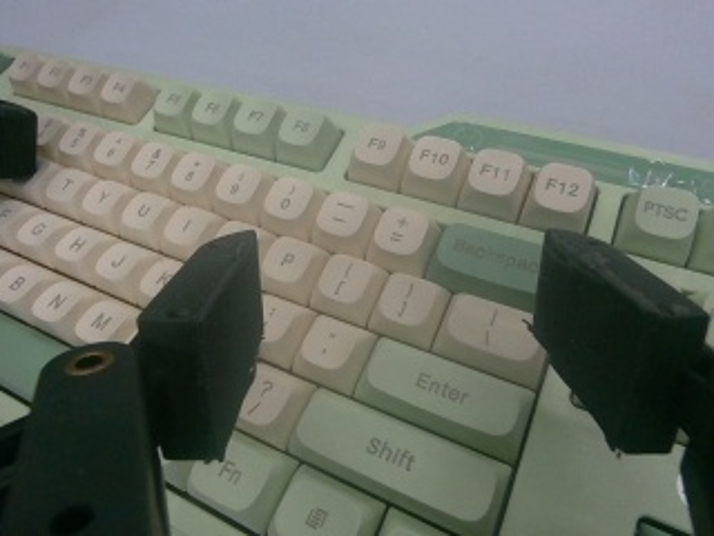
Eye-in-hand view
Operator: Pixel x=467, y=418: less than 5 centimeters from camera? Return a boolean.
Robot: false
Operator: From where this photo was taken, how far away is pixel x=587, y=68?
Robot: roughly 21.9 centimeters
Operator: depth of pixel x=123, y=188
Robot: roughly 16.9 centimeters
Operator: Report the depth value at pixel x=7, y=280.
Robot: roughly 15.5 centimeters
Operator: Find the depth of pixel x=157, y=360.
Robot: roughly 6.9 centimeters
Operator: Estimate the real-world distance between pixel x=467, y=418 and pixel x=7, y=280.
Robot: roughly 14.7 centimeters
